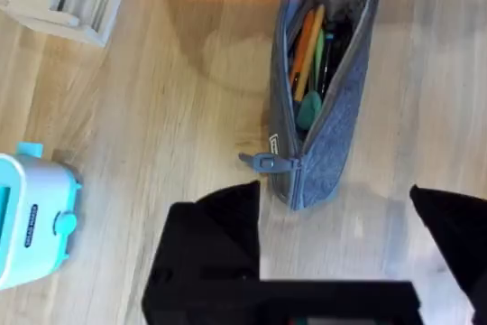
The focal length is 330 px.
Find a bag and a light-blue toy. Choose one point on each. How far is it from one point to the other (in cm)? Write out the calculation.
Bag: at (303, 162), depth ≈ 28.9 cm
Light-blue toy: at (31, 217), depth ≈ 32.6 cm
Gap in the image plane ≈ 27.1 cm
Depth gap = 32.6 - 28.9 = 3.7 cm
Straight-line distance = √(gap in the image plane² + depth gap²) = √(27.1² + 3.7²) = 27.4 cm
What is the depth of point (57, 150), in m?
0.42
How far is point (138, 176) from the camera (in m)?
0.40
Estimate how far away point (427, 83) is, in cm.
37.6
